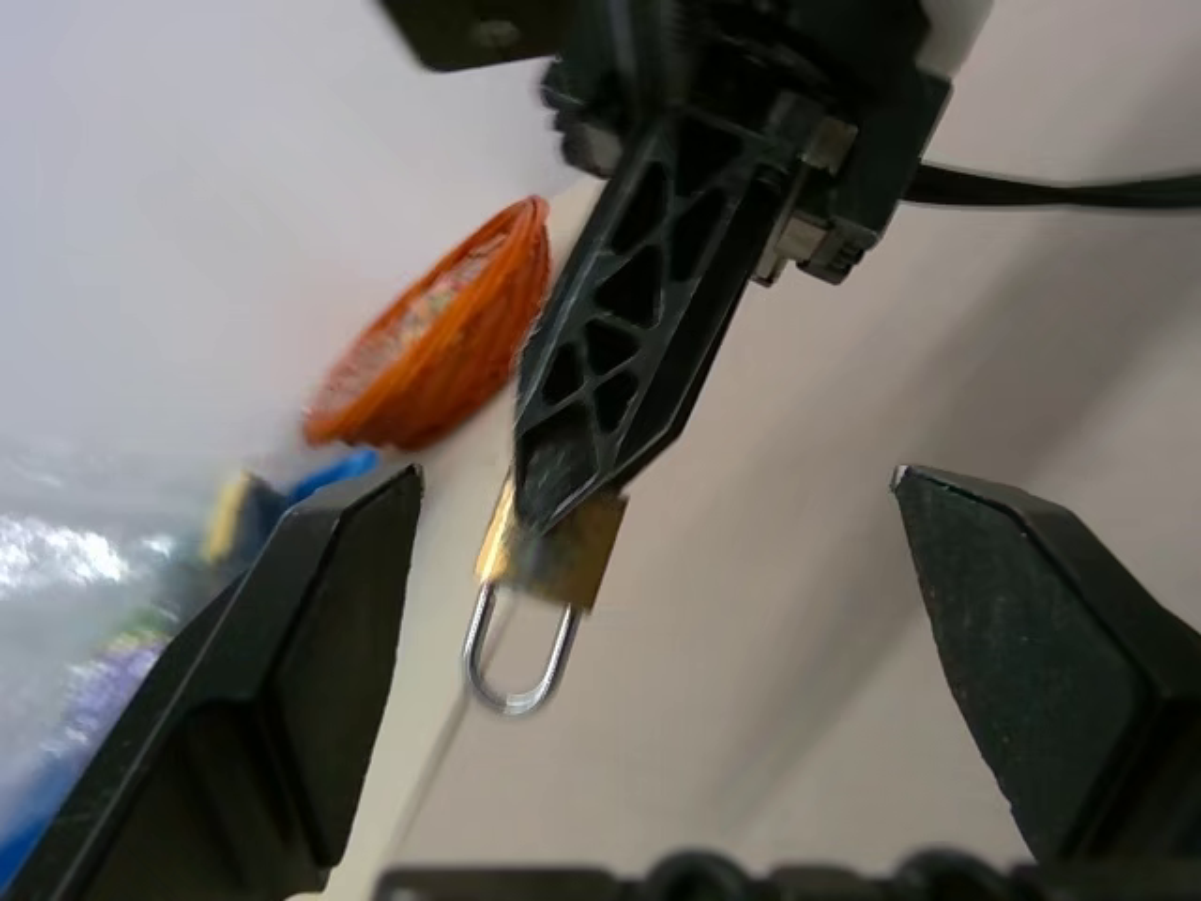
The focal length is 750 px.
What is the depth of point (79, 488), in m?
0.48
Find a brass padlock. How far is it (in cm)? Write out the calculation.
Location: (556, 567)
Opposite edges: (479, 578), (584, 613)
Size in the image = √((584 − 479)² + (613 − 578)²) = 111 px
Physical size ≈ 2.0 cm
Distance from the camera = focal length × physical size / size in the image = 750 × 2.0 / 111 = 13.5 cm
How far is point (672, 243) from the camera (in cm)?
11.4
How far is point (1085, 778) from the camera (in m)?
0.07
